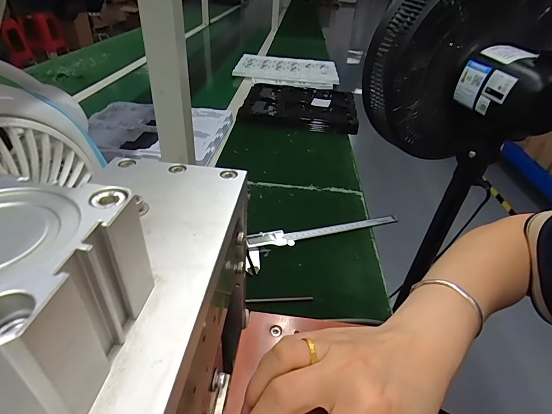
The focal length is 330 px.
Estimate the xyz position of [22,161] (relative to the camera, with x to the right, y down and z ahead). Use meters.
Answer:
(-0.223, -0.040, 0.292)

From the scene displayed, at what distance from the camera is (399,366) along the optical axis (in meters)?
0.197

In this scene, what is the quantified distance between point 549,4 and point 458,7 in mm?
154

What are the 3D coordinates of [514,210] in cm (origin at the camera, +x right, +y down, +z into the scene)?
(150.9, 2.3, 210.7)

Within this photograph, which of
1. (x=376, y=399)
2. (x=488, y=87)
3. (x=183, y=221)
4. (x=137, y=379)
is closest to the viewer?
(x=137, y=379)

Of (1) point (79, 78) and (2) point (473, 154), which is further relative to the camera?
(1) point (79, 78)

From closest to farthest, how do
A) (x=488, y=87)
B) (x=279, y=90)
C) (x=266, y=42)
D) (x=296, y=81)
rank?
(x=488, y=87)
(x=279, y=90)
(x=296, y=81)
(x=266, y=42)

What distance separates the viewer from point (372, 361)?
0.193 m

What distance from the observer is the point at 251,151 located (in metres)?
0.739

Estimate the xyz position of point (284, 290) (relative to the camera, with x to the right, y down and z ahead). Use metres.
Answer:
(0.011, 0.108, 0.431)

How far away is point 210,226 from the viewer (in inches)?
5.99

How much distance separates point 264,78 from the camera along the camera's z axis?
3.830 feet

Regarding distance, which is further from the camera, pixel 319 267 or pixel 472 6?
pixel 472 6

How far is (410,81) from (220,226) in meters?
0.586

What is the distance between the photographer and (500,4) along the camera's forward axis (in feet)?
1.770

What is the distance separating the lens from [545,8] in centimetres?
55.2

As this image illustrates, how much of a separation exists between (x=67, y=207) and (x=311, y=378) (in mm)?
143

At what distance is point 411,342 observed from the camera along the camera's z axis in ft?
0.708

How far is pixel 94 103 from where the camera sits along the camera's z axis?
0.836 metres

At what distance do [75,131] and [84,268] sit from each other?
327 mm

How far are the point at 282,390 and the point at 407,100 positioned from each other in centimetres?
62.2

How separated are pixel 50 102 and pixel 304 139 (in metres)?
0.586
